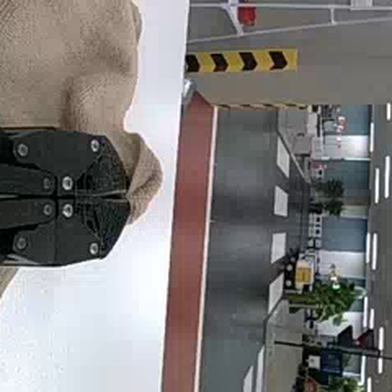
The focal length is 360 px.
[request] Calculate the distance from the point at (275, 325) to the point at (260, 273). Give it in m.
[reply] From the point at (275, 325) to the point at (260, 273) it is 1.61 m.
[request] i need the depth for the point at (239, 330)
Give it in m.
[reply] Judging by eye, the point at (239, 330) is 4.49 m from the camera.
[request] Is distance camera to the point at (162, 314) smaller than 0.4 m?
[reply] no
